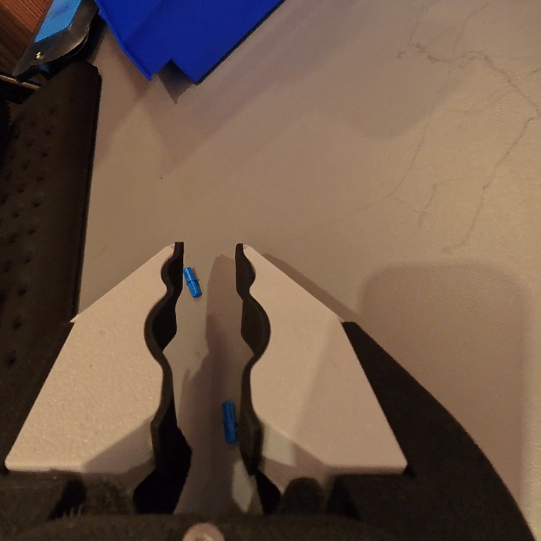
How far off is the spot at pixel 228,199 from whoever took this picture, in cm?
Depth: 19.9 centimeters.

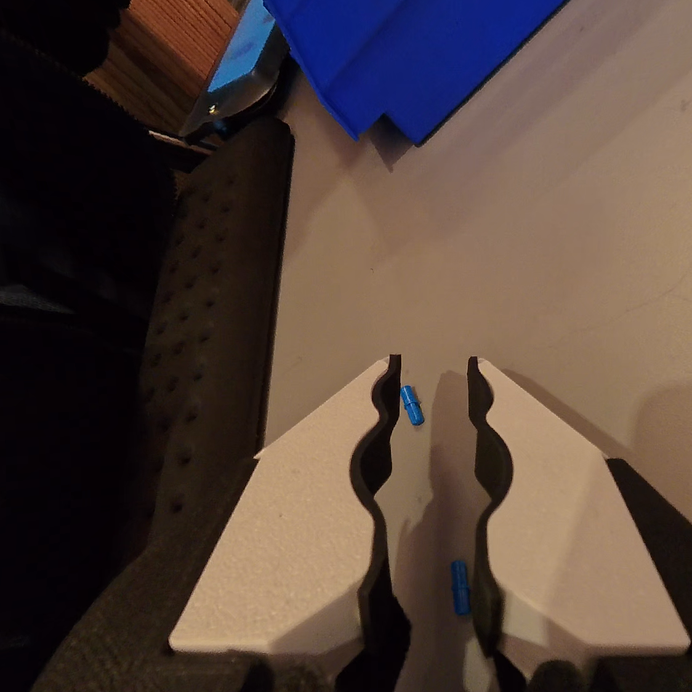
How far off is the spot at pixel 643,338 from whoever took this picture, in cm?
Depth: 13.8 centimeters.

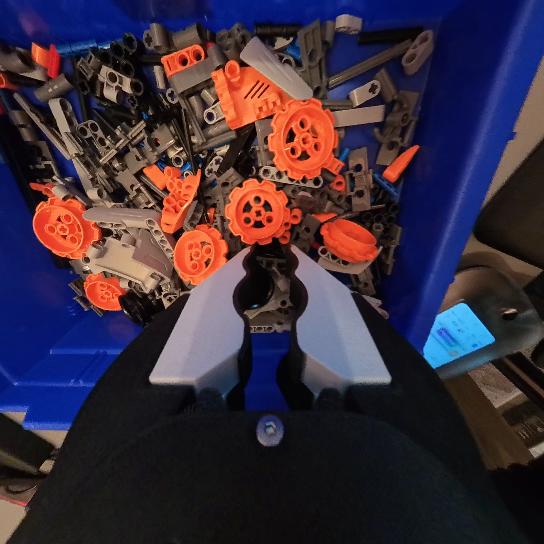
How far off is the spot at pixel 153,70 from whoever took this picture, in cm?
Depth: 12.7 centimeters.

